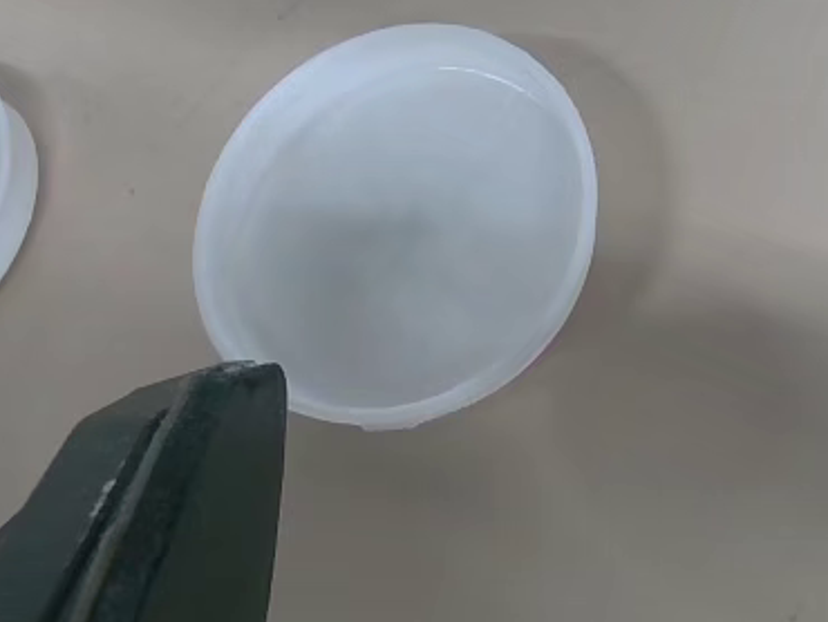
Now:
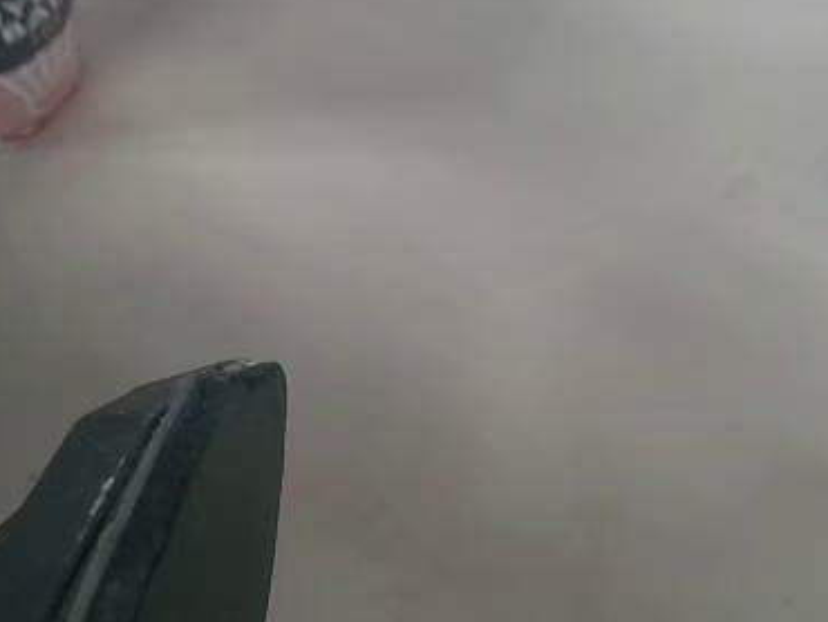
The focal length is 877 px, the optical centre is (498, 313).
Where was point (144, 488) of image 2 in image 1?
on the gripper
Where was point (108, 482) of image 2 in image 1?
on the gripper
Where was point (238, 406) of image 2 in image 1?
on the gripper
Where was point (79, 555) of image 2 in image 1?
on the gripper
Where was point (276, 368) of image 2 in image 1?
on the gripper
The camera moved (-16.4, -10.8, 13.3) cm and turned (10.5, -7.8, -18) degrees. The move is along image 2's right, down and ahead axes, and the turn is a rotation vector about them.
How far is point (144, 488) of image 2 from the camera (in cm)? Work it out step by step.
In image 1: it moves with the camera, so can't triangulate
Depth ≈ 6.5 cm
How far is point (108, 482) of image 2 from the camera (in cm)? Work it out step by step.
In image 1: it moves with the camera, so can't triangulate
Depth ≈ 6.5 cm
